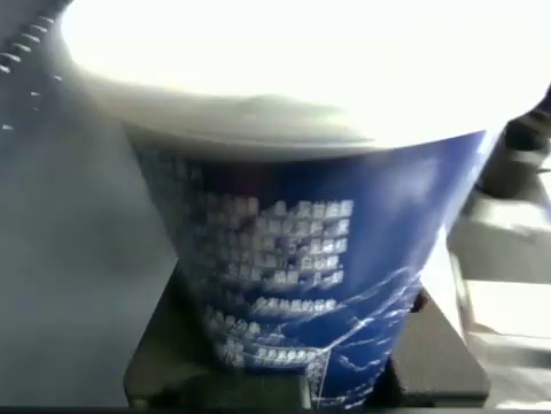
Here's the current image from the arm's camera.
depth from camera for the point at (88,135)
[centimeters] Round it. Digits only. 35
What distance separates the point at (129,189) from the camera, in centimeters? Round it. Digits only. 31
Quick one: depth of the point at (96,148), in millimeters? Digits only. 339
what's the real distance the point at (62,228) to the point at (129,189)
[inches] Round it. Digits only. 2
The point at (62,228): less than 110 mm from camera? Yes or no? No
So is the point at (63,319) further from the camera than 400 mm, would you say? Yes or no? No
